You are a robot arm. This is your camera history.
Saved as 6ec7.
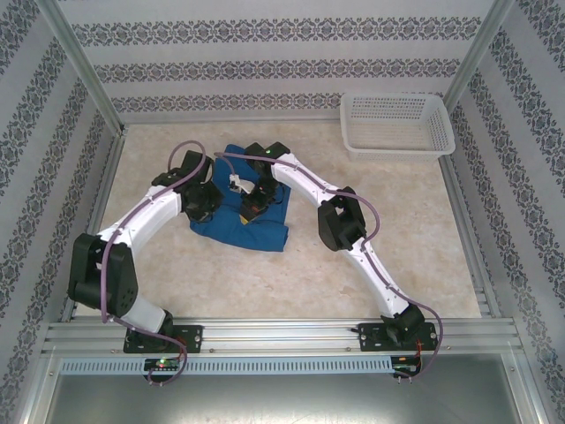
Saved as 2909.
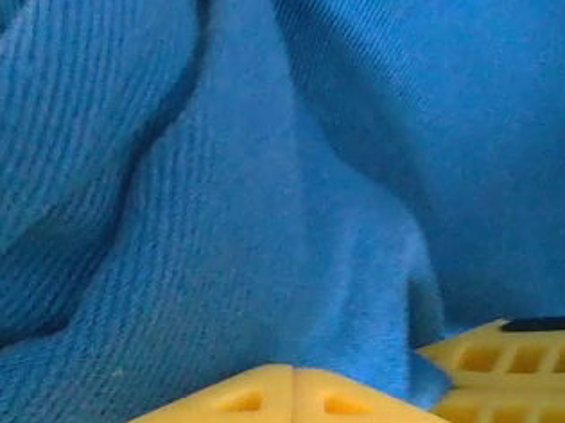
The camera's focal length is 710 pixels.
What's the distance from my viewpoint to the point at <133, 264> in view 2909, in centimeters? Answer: 8.8 cm
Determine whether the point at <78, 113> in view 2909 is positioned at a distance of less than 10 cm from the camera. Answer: Yes
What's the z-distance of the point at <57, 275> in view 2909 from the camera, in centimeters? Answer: 9.2 cm
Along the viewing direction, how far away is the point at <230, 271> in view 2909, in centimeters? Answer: 9.5 cm
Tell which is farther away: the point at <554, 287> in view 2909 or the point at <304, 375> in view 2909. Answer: The point at <554, 287> in view 2909
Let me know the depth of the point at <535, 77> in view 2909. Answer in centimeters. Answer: 19.0 cm
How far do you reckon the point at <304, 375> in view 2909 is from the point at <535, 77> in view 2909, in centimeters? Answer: 13.2 cm
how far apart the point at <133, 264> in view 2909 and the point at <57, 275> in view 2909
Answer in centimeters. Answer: 1.1 cm
